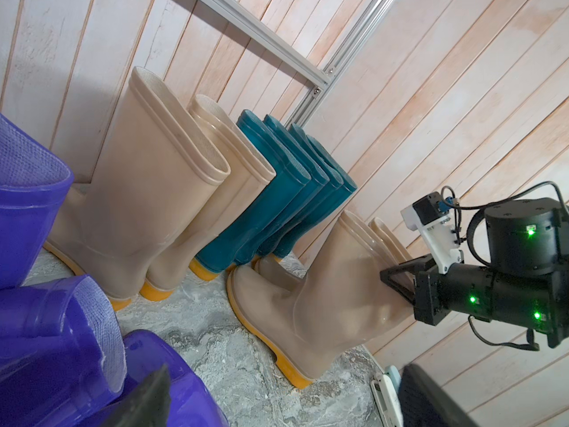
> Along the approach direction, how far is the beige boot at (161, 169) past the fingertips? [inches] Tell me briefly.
Still 9.1 inches.
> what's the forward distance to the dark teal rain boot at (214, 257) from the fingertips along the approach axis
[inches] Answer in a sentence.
That'd be 14.3 inches.
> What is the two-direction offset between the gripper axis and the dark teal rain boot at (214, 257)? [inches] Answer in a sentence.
It's 4.8 inches to the left and 8.5 inches down in the gripper's frame.
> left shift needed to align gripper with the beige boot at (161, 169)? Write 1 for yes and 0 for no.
1
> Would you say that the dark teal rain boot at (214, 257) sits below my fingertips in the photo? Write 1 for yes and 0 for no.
0.
